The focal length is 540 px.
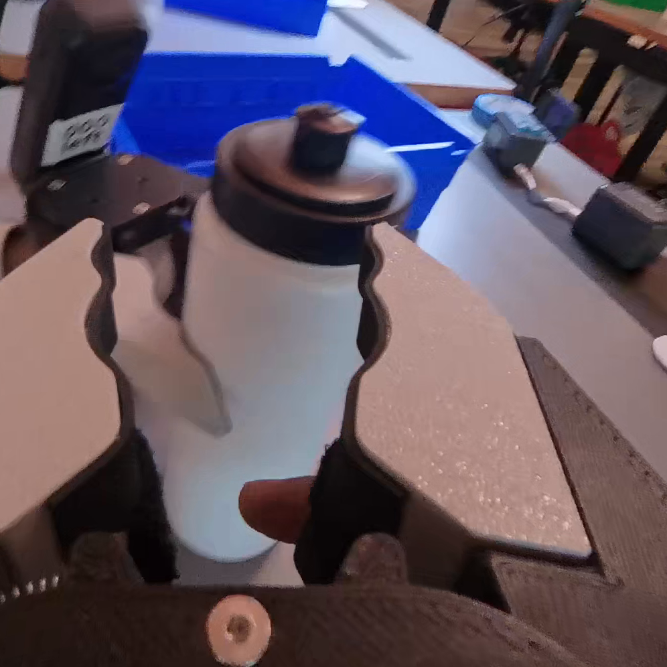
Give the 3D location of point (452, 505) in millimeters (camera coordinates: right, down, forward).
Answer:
(13, 20, 73)

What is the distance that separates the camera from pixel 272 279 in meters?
0.160

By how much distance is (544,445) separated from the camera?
8.2 cm

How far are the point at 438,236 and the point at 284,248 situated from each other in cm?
42.5

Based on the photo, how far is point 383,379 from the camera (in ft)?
0.285

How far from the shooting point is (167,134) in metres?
0.524

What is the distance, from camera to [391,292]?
0.344 ft

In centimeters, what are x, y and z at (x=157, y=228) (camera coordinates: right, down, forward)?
(-8.5, -5.1, 24.2)

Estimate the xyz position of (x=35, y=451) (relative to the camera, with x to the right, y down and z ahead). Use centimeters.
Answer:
(-4.0, 1.5, 6.8)

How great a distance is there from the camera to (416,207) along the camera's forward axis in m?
0.526

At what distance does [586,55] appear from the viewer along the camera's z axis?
3572 millimetres

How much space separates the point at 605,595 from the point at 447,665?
0.022m

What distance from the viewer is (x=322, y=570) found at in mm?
263

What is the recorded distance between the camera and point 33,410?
7.2 cm
